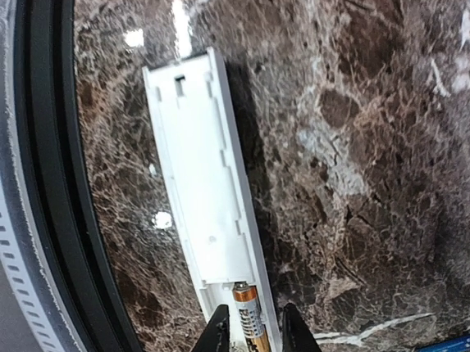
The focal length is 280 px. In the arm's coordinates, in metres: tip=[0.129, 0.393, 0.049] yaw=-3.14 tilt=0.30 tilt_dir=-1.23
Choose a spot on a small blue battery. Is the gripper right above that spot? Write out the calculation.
Small blue battery: pixel (441, 350)
Spot straight below the gripper: (259, 292)
Gap right in the image ≈ 0.109 m
Gap up in the image ≈ -0.059 m
Image right, in the arm's axes = (cos(yaw), sin(yaw)) = (cos(-3.14), sin(-3.14)) = (-1.000, -0.002)
Image up, in the arm's axes = (-sin(yaw), cos(yaw)) = (0.002, -1.000)
Move = gap right * image right + gap up * image up = 0.109 * (-1.000, -0.002) + (-0.059) * (0.002, -1.000) = (-0.109, 0.059) m
New position = tip + move = (0.129, 0.393) + (-0.109, 0.059) = (0.020, 0.452) m
Length of the move = sqrt((-0.109)^2 + 0.059^2) = 0.124 m
Lined up (within 0.02 m)? 0.124 >= 0.02, so no
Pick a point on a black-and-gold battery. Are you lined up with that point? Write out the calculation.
Black-and-gold battery: pixel (244, 293)
Spot straight below the gripper: (259, 292)
Gap right in the image ≈ -0.006 m
Gap up in the image ≈ 0.000 m
Image right, in the arm's axes = (cos(yaw), sin(yaw)) = (cos(-3.14), sin(-3.14)) = (-1.000, -0.002)
Image up, in the arm's axes = (-sin(yaw), cos(yaw)) = (0.002, -1.000)
Move = gap right * image right + gap up * image up = -0.006 * (-1.000, -0.002) + 0.000 * (0.002, -1.000) = (0.006, 0.000) m
New position = tip + move = (0.129, 0.393) + (0.006, 0.000) = (0.135, 0.393) m
Length of the move = sqrt(0.006^2 + 0.000^2) = 0.006 m
Lined up (within 0.02 m)? 0.006 < 0.02, so yes
